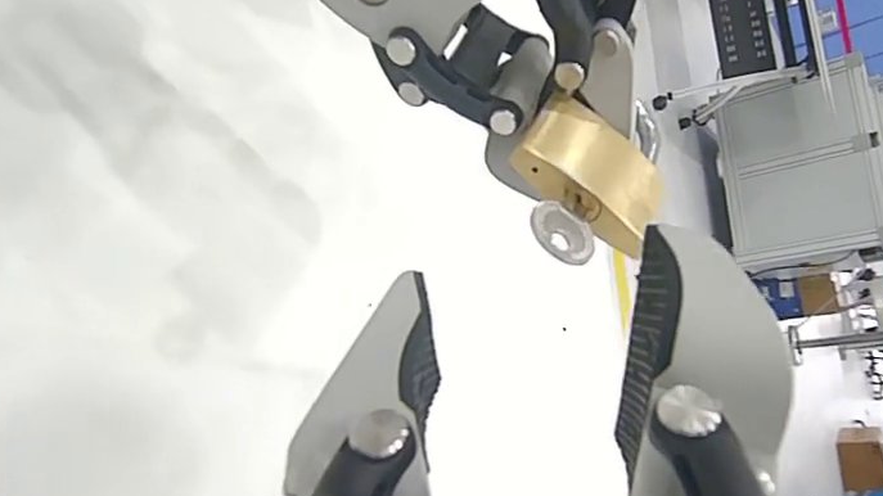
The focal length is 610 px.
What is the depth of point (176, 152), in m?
0.24
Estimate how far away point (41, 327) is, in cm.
19.0
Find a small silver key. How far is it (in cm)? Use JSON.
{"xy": [561, 230], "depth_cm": 19.7}
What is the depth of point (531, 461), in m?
0.38
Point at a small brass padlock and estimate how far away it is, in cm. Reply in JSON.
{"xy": [595, 171], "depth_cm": 17.9}
